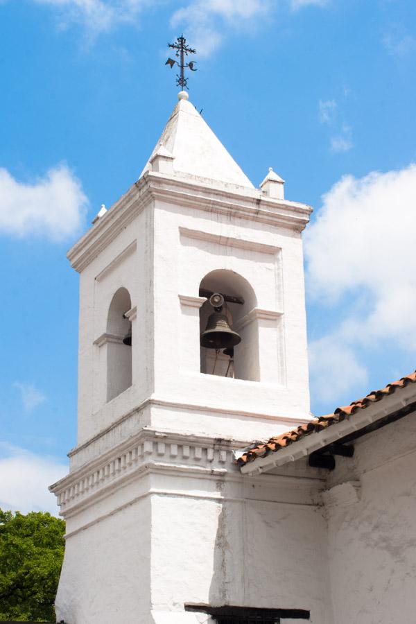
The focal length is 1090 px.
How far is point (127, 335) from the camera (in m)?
12.938
